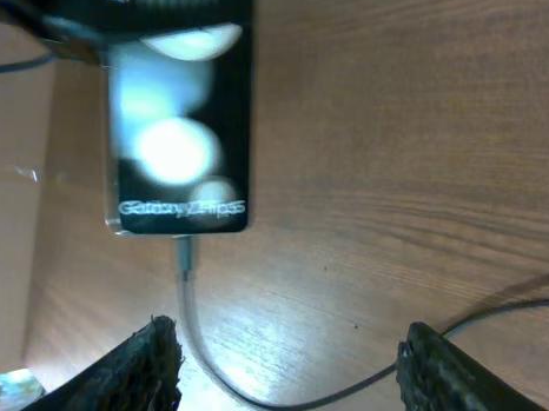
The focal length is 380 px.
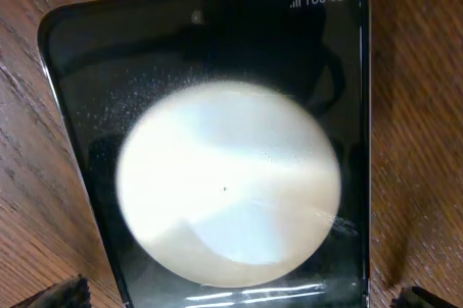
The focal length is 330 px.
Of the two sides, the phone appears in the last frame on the left.
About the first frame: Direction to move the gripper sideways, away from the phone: right.
